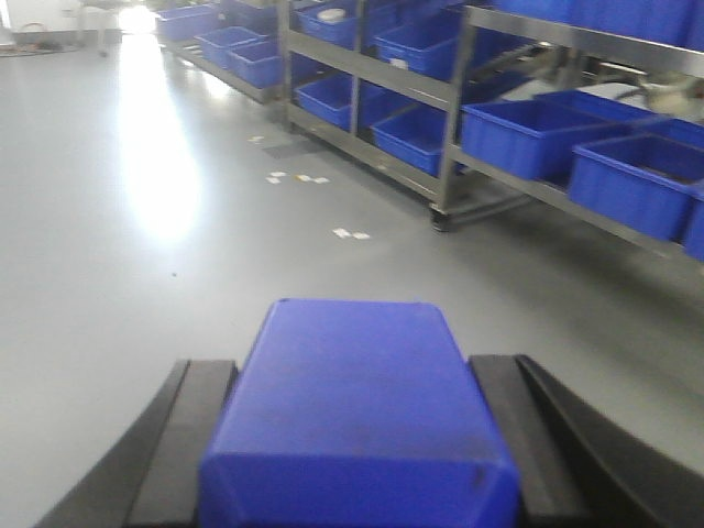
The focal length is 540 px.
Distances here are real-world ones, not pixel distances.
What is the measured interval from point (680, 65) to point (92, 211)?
214.3cm

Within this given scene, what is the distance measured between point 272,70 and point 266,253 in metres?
1.627

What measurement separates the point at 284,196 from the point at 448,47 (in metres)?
0.945

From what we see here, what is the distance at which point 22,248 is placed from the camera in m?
2.026

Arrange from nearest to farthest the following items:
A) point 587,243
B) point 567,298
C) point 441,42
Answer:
point 567,298 < point 587,243 < point 441,42

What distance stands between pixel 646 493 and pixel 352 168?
2.741m

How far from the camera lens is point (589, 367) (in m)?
1.577

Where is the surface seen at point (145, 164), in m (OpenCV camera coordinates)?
(-1.025, -0.405, 2.724)

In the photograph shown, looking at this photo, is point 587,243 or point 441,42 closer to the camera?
point 587,243

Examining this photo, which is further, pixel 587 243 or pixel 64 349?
pixel 587 243

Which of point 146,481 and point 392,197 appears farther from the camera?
point 392,197

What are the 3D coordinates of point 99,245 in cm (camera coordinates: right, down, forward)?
(-94.8, 0.1, 205.9)

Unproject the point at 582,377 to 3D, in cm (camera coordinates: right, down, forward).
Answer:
(65.1, 37.3, 154.0)

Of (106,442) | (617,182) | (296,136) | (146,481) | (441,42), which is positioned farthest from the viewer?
(296,136)

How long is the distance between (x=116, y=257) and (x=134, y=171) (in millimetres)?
797

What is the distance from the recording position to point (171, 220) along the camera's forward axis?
2252 millimetres

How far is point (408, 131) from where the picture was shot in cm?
256.1

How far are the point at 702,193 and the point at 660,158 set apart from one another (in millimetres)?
422

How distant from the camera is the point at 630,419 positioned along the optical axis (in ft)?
4.622

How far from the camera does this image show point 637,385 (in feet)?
4.989

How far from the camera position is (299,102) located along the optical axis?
308.6 centimetres

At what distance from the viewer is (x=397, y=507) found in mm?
74

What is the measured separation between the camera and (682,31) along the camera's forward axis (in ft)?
4.711
